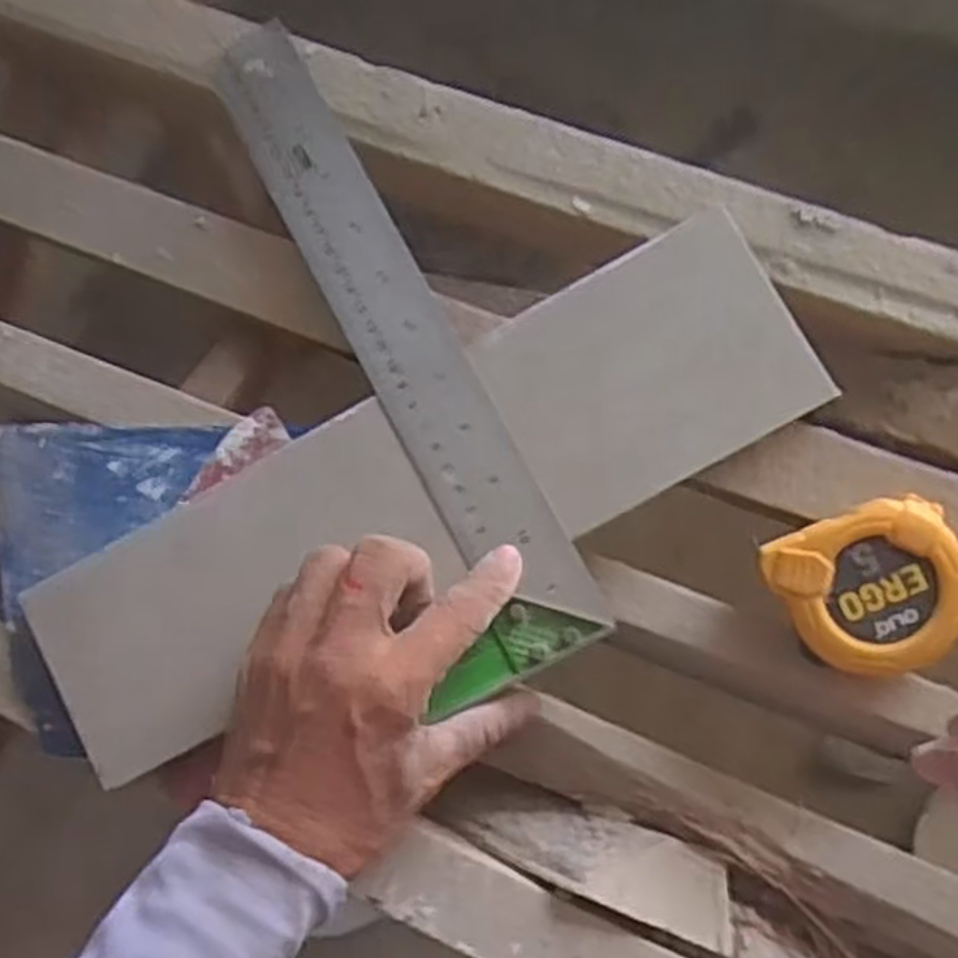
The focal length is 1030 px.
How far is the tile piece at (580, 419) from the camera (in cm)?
42.8
